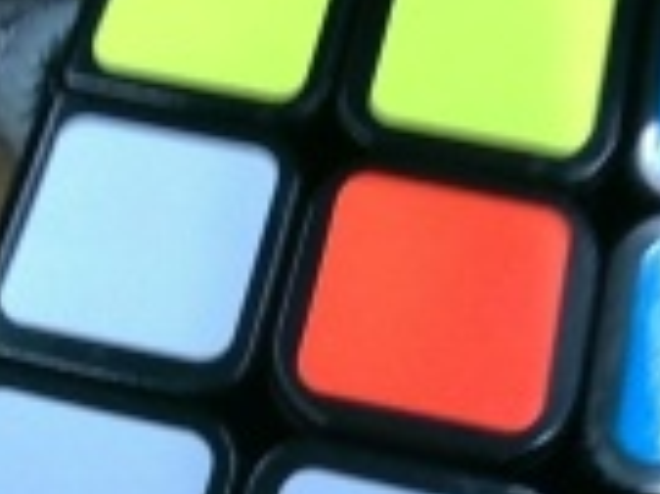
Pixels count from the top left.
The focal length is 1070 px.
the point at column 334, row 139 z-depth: 0.064 meters
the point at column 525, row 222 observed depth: 0.060 meters
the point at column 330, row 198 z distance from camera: 0.061 meters
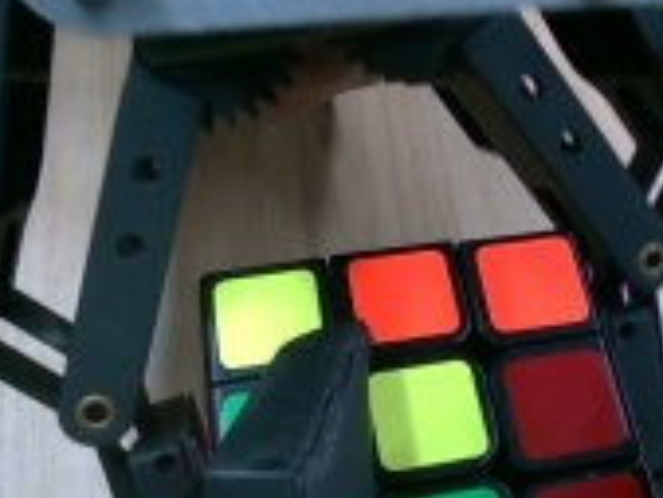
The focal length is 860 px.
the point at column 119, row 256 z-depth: 0.116 meters
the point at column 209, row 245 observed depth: 0.198 meters
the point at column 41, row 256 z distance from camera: 0.197 meters
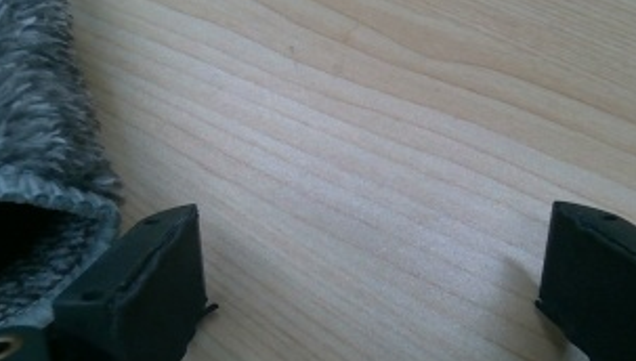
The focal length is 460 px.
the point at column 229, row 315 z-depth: 0.103 meters
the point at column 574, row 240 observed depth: 0.077 meters
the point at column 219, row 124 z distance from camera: 0.131 meters
